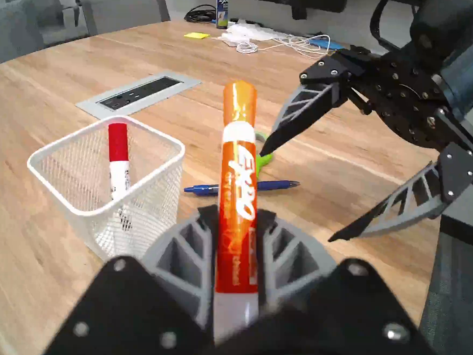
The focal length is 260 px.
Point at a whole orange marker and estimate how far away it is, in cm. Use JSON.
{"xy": [235, 171], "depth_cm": 11.7}
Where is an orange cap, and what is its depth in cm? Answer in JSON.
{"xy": [239, 96], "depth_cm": 13.9}
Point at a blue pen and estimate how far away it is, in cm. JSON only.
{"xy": [280, 184], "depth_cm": 32.0}
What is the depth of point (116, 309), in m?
0.060
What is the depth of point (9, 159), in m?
0.340
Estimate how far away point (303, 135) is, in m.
0.446
